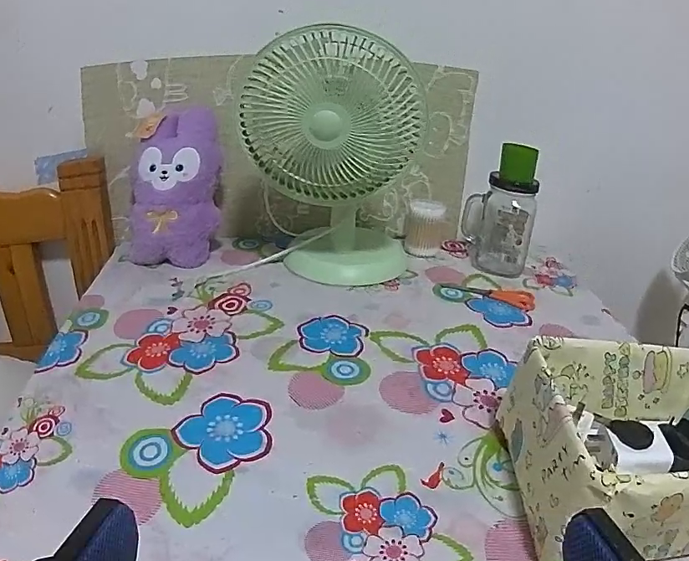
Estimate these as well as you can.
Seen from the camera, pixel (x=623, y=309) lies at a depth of 94.3 centimeters.
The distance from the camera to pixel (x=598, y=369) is 38.2 centimeters.
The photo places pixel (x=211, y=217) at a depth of 69.4 centimeters.
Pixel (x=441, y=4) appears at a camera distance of 67.9 centimeters.
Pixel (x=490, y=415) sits 44.2 centimeters from the camera.
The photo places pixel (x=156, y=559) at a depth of 28.7 centimeters.
